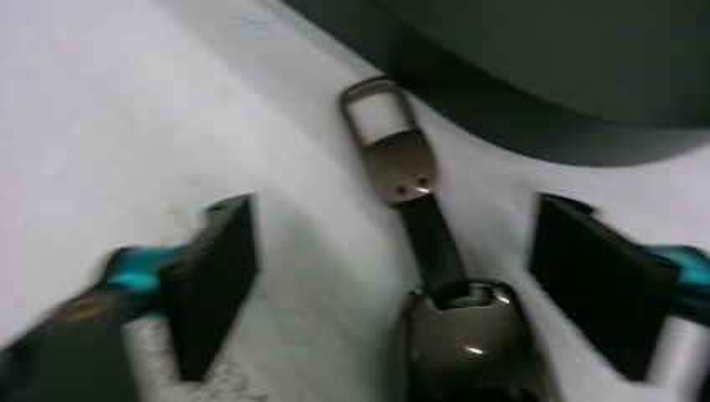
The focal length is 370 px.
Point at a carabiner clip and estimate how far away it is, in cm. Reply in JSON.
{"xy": [397, 156], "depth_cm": 10.6}
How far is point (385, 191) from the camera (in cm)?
10.4
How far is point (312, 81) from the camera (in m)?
0.12
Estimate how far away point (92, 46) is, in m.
0.13
